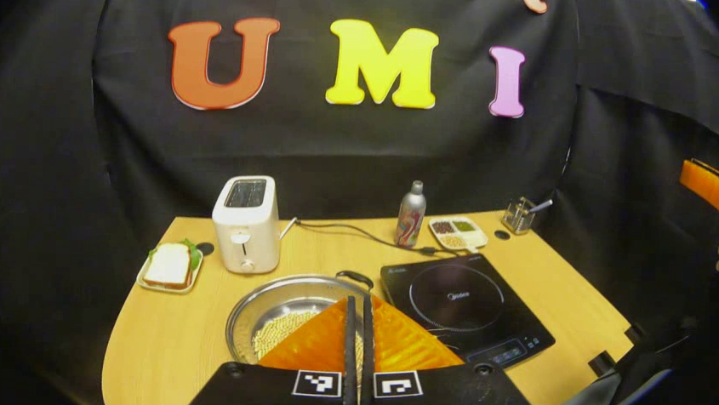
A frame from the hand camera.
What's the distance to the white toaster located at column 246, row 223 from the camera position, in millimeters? ~498mm
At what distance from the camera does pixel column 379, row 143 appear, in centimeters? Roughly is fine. ~82cm
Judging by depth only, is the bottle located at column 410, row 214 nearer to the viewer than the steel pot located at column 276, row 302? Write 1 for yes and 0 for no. 0
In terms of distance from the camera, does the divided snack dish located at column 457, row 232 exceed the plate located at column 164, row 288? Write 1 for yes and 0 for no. 1
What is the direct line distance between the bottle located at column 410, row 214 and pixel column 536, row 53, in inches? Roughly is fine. ~35in
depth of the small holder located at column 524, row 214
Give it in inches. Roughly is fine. ~28in
